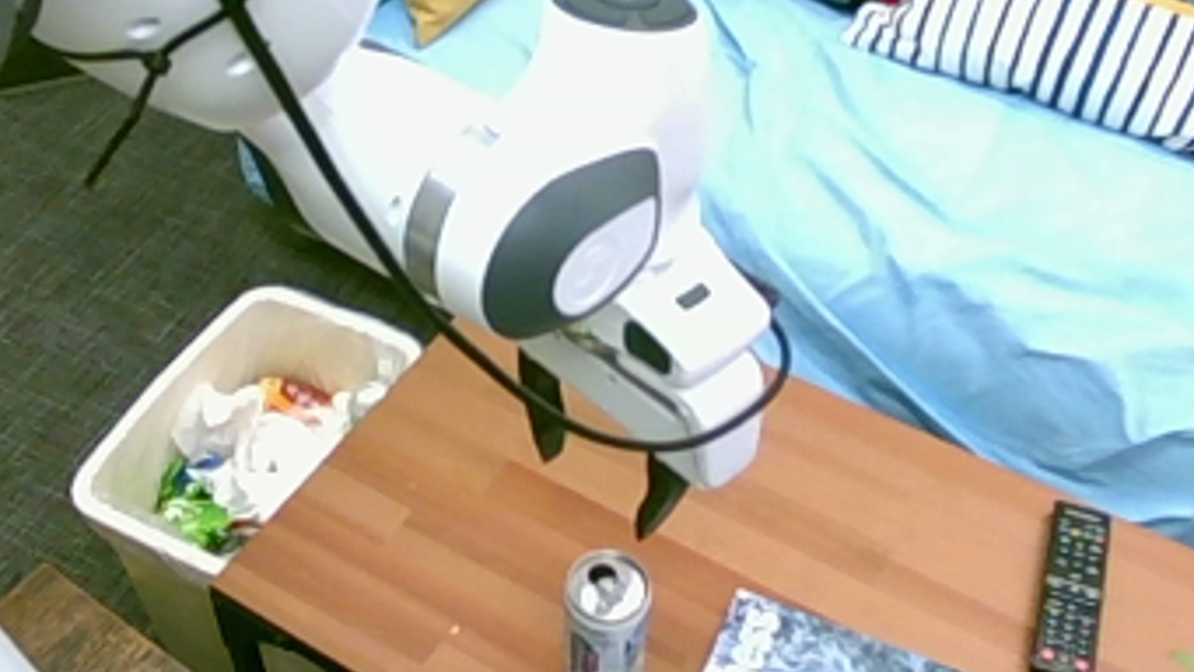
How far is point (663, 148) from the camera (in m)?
0.64
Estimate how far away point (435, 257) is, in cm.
60.5
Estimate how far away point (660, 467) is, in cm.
78.0
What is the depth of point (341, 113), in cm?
62.7
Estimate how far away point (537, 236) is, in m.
0.58
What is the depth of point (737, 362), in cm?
70.8
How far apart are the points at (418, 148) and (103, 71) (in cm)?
22.1
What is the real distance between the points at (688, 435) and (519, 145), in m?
0.21
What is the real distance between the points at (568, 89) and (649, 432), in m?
0.23
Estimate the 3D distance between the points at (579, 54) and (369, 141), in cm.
10.1
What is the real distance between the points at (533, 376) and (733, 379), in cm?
17.3
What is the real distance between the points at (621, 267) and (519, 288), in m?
0.06
